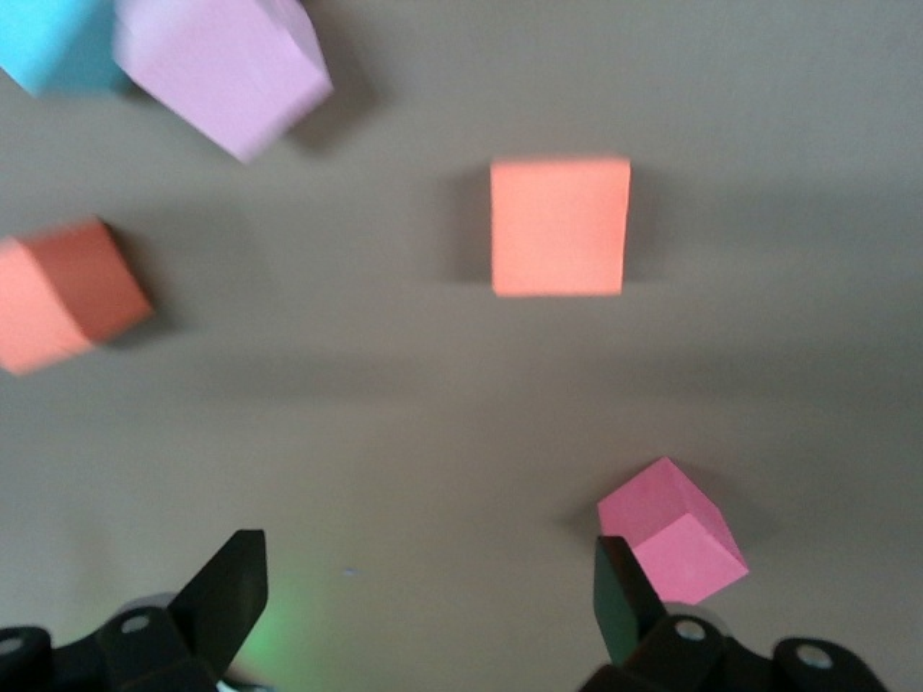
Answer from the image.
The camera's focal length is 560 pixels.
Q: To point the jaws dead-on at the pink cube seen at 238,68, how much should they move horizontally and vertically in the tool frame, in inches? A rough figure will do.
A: Left: 3 inches, then up: 7 inches
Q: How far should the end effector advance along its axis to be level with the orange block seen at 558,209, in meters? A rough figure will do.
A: 0.10 meters
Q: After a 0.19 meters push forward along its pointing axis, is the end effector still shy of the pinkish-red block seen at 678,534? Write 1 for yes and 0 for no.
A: 0
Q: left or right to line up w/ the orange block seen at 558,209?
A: Right
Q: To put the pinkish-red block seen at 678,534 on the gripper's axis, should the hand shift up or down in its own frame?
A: Down
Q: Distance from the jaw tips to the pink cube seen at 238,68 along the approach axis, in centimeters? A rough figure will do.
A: 9 centimeters
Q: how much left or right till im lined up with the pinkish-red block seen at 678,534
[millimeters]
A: Right: 132 millimeters
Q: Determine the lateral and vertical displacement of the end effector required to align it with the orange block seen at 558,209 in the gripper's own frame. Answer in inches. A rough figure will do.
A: Right: 2 inches, then up: 5 inches
